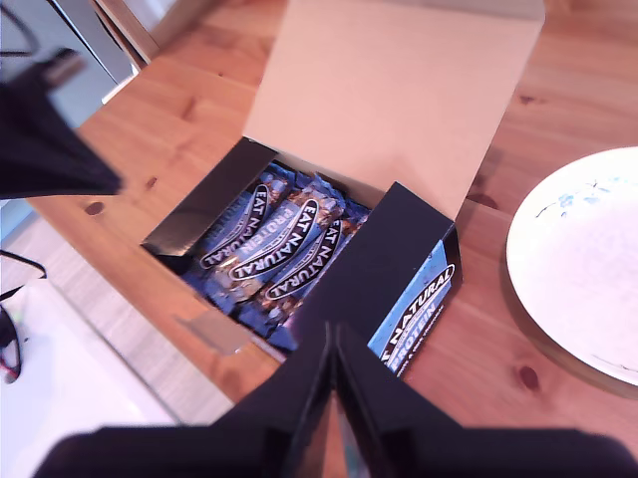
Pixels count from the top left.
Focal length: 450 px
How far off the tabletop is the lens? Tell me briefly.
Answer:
The camera is at 34.6cm.
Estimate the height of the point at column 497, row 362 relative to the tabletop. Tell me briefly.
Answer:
It's 0.0cm up.
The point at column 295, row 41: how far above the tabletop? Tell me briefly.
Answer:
It's 14.1cm up.
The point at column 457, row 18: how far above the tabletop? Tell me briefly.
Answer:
Its height is 15.8cm.
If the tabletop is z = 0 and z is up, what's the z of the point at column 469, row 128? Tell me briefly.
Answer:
Its height is 12.0cm.
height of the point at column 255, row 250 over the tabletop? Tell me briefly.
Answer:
It's 7.6cm up.
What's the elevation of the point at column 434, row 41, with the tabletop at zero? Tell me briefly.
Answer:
Its height is 14.9cm.
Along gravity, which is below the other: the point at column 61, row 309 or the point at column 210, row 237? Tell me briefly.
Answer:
The point at column 61, row 309 is lower.
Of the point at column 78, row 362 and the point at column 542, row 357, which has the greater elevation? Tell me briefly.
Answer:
The point at column 78, row 362 is higher.
